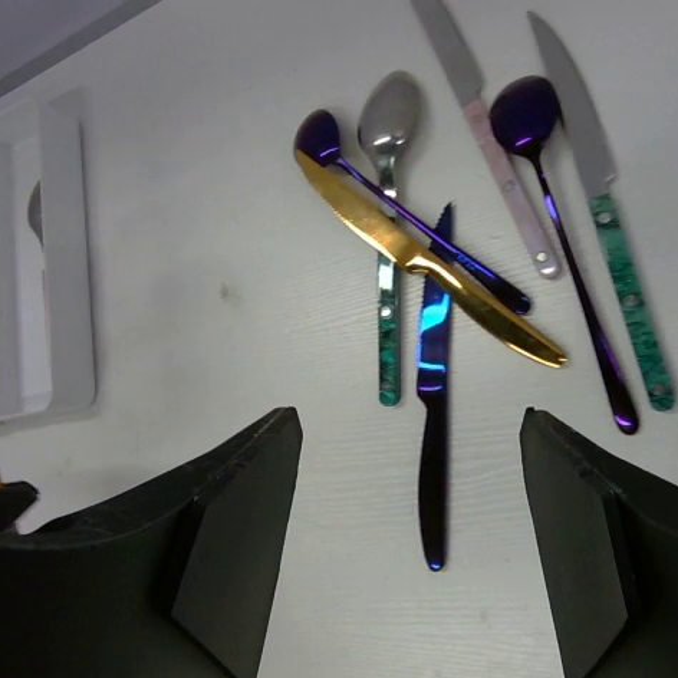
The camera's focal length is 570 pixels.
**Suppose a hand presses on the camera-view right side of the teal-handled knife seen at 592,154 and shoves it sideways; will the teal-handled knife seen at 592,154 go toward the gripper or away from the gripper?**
toward the gripper

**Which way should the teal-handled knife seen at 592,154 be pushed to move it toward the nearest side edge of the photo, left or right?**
right

